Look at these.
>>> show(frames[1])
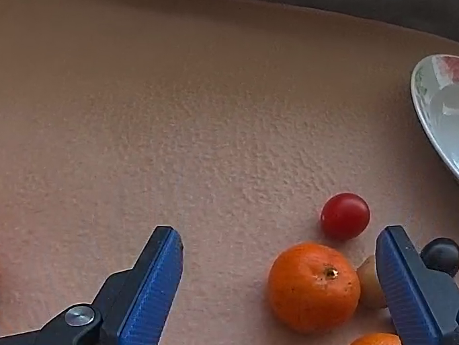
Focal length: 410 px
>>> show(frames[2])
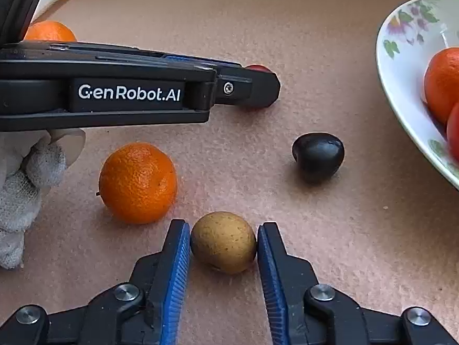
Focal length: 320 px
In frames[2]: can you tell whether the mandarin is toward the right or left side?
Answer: left
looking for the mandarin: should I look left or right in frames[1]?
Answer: right
